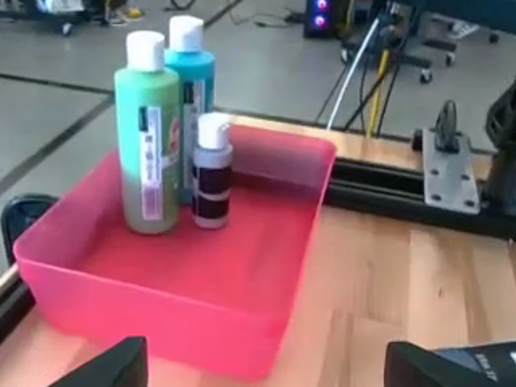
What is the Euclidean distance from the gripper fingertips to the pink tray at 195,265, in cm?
32.9 cm

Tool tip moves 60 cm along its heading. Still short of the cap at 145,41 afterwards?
no

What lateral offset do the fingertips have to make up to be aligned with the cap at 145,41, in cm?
6.5 cm to the left

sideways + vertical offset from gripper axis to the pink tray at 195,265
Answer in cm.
3.2 cm to the left, then 9.0 cm down

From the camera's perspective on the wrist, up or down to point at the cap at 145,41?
up

